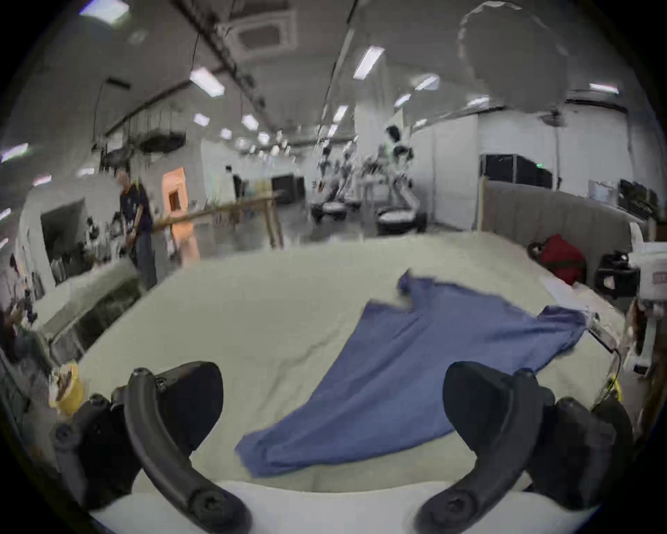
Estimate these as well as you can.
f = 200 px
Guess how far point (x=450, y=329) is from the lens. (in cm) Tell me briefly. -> Around 38.4 cm.
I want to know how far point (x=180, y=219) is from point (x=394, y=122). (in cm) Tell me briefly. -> The distance is about 391.9 cm.
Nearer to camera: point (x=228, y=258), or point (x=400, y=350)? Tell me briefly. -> It looks like point (x=400, y=350) is nearer.
